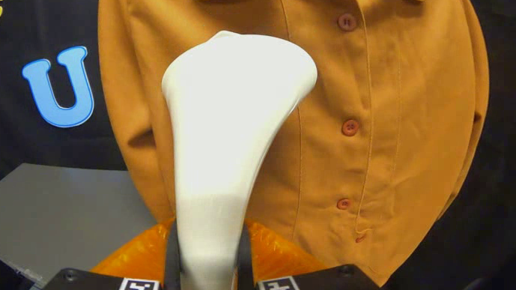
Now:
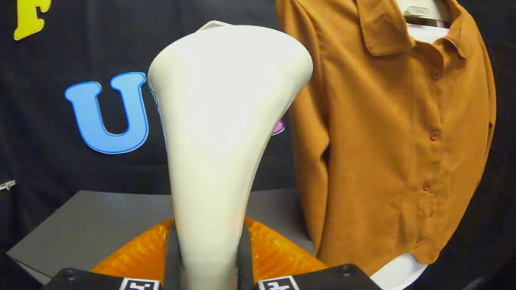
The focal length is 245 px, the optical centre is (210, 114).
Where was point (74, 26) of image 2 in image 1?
[27, 9]
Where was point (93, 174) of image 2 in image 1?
[53, 148]
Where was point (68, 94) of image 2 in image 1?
[24, 72]
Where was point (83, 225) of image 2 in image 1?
[11, 195]
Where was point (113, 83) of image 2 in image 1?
[59, 59]
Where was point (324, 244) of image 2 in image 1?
hidden
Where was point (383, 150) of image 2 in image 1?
hidden
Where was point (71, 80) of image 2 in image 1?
[26, 59]
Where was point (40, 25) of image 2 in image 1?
out of view
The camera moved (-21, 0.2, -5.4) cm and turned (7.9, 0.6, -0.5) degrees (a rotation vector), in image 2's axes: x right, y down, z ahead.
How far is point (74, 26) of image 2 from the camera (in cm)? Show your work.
In image 1: (27, 9)
Lens distortion: too large to triangulate
Depth by eye ≈ 77.3 cm
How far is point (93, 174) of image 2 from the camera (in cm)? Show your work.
In image 1: (53, 148)
Lens distortion: too large to triangulate
Depth by eye ≈ 94.1 cm
